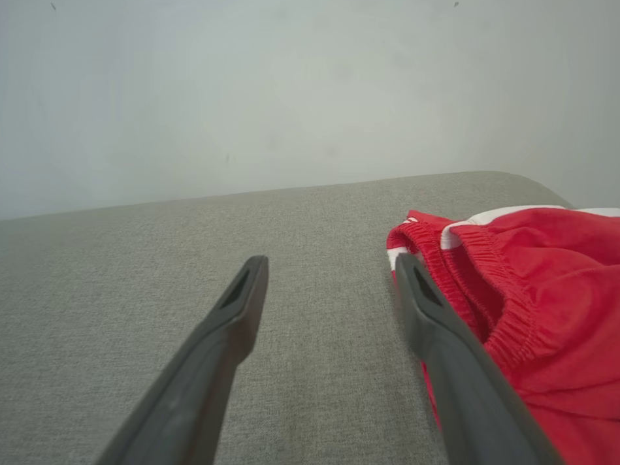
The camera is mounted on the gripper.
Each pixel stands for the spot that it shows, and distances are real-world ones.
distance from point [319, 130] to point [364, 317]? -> 14.0 inches
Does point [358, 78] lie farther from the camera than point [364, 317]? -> Yes
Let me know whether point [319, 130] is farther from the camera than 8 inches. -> Yes
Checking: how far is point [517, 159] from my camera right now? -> 18.5 inches
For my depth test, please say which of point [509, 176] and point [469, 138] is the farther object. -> Point [469, 138]
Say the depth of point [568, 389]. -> 4.6 inches
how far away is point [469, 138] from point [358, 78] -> 7.5 inches
